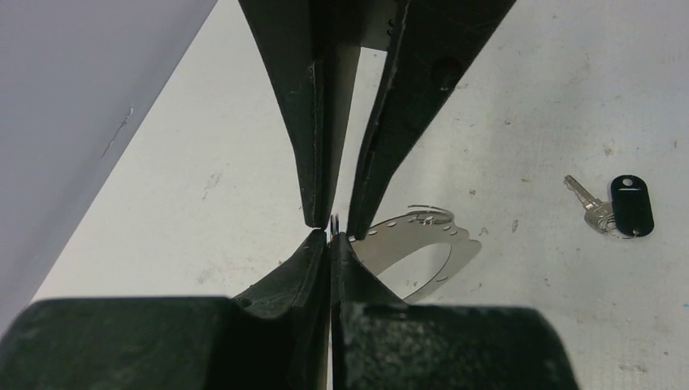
**Question:** Estimate the distance between the camera and pixel x=422, y=34.
**Answer:** ~8.1 centimeters

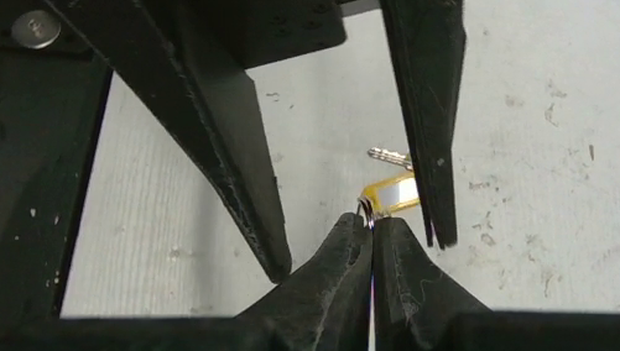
**Question:** Estimate the distance between the camera and pixel x=537, y=93.
**Answer:** ~39.4 centimeters

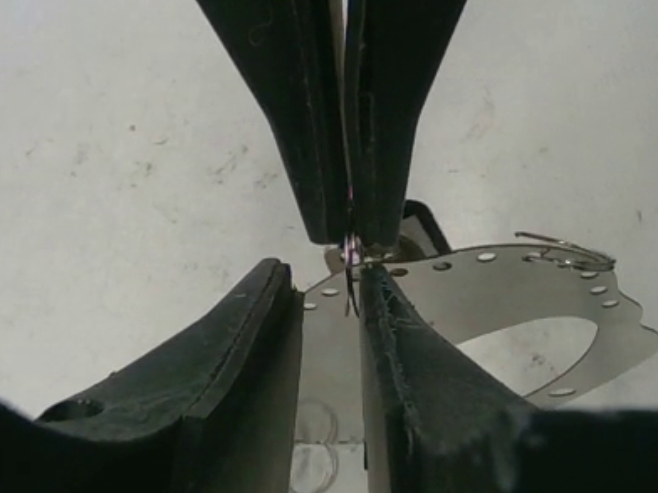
**Question:** Estimate the distance between the camera and pixel x=574, y=197.
**Answer:** ~33.1 centimeters

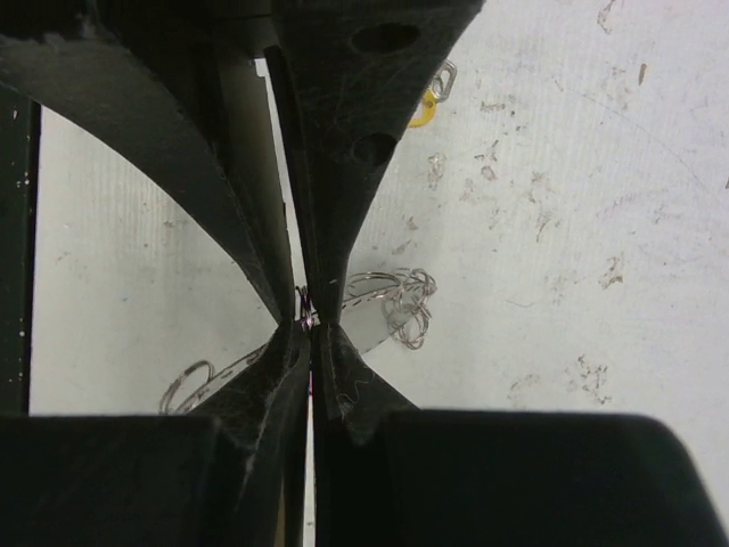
**Question:** Estimate the distance between the camera and pixel x=515, y=26.
**Answer:** ~29.6 centimeters

